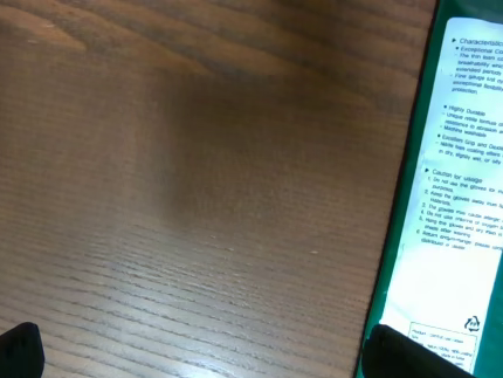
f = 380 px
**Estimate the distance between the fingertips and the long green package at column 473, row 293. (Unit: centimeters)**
16.9 centimeters.

